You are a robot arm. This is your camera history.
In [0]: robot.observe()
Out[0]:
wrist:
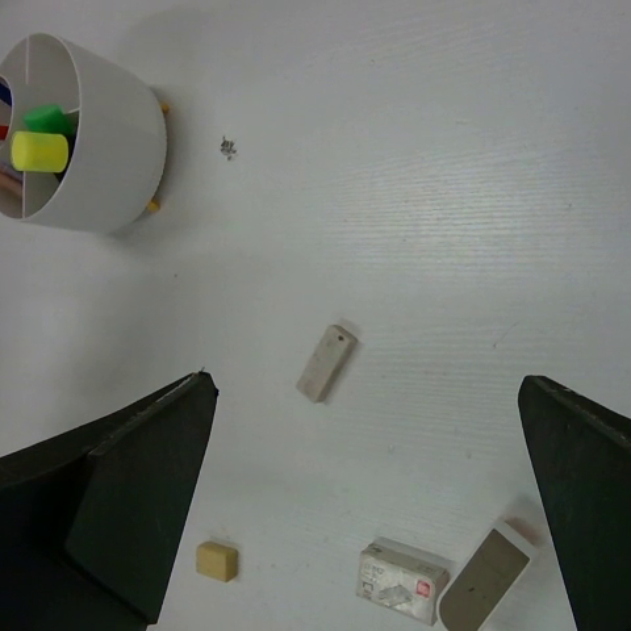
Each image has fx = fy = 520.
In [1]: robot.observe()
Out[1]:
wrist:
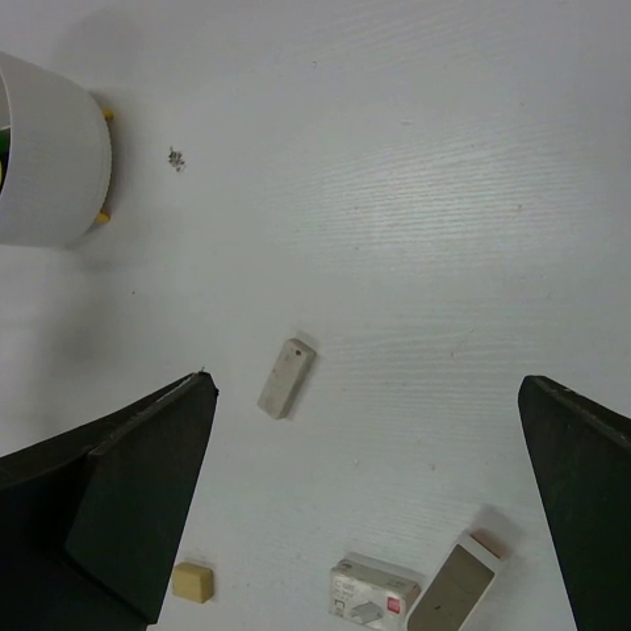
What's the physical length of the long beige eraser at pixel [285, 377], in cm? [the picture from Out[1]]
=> 5.9
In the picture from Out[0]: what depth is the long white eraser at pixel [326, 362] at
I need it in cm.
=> 35.5
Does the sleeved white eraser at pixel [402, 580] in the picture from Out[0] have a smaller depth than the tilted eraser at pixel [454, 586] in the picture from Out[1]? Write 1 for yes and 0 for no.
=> 0
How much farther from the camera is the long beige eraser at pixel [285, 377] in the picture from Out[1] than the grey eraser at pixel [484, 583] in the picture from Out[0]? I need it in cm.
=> 7.3
